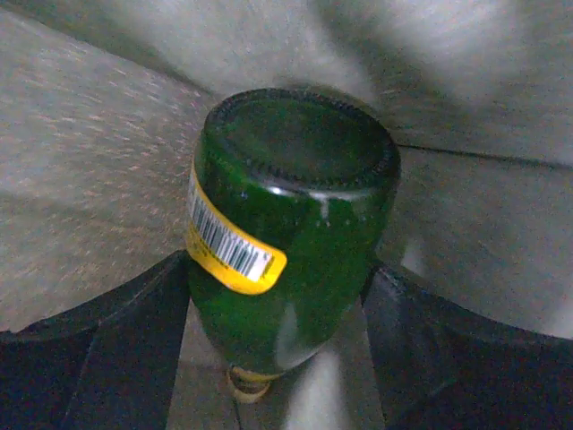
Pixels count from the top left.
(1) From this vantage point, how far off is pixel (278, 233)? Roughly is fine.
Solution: 89 millimetres
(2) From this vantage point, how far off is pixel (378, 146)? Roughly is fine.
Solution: 99 millimetres
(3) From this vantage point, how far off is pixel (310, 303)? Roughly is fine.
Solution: 104 millimetres
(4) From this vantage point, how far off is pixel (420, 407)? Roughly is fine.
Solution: 81 millimetres
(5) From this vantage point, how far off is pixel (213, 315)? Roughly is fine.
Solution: 117 millimetres
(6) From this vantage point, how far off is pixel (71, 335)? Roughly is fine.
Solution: 62 millimetres
